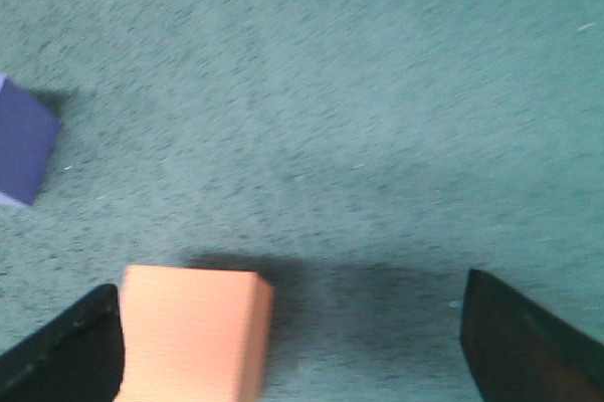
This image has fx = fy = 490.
Looking at this photo, which side of the orange cube at (196, 325) holds the purple cube at (10, 130), right or left?
left

From the camera's view, is the claim 'the purple cube at (10, 130) is not right of the orange cube at (196, 325)' mistaken?
no

